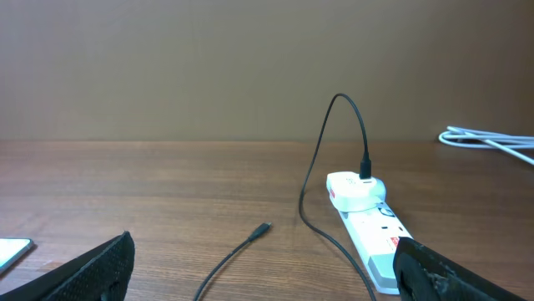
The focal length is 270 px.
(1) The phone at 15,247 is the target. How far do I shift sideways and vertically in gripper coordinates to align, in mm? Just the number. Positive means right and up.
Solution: [-324, -188]
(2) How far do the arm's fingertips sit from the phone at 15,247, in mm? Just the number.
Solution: 421
